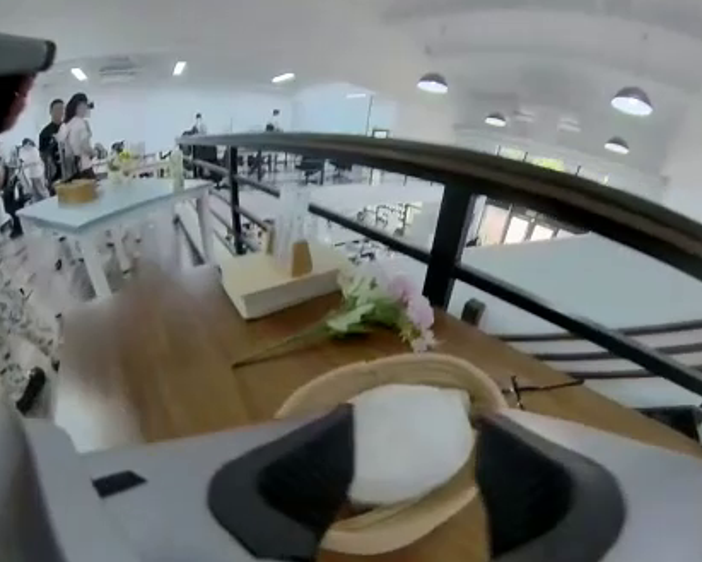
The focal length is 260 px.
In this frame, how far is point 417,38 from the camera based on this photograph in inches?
148.94

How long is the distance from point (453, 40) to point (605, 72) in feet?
9.411

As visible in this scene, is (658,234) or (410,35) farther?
(410,35)

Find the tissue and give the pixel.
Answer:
(407, 444)

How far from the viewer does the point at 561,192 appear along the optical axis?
11.24 inches

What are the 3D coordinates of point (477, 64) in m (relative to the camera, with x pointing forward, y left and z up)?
(3.927, -2.349, 4.588)

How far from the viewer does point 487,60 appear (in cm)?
368.0

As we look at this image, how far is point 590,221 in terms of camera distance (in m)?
0.266

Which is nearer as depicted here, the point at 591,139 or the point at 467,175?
the point at 467,175

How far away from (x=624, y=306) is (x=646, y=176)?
19.162ft

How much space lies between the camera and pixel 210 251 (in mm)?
1519

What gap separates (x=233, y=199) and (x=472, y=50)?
534.2 centimetres

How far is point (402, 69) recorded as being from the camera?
447.6cm

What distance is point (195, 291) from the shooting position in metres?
0.489

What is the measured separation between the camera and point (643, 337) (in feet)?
2.733

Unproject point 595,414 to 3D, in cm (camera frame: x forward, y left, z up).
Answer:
(22.8, -31.7, -19.3)

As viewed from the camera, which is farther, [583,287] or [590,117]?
[590,117]

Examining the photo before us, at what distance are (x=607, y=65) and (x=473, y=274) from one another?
17.558 ft
